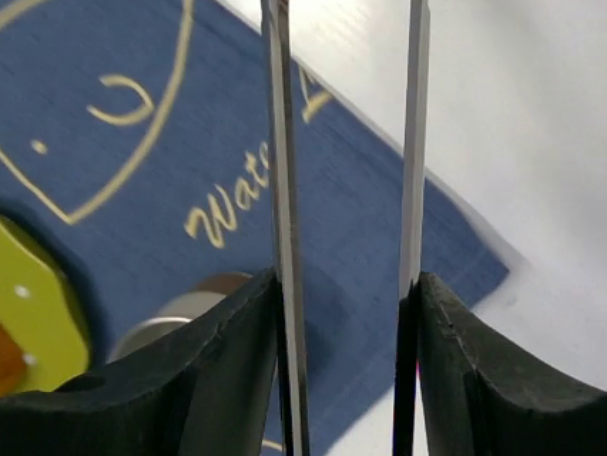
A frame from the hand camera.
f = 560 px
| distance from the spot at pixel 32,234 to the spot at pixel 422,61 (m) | 0.258 |
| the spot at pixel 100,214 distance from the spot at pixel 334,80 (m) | 0.163 |
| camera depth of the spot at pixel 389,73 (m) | 0.297 |
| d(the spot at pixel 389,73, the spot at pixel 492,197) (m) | 0.089 |
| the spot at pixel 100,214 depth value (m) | 0.351 |
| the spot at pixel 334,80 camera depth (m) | 0.304 |
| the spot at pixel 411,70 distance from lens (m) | 0.292 |
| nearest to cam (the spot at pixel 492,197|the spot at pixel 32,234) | spot at pixel 492,197 |
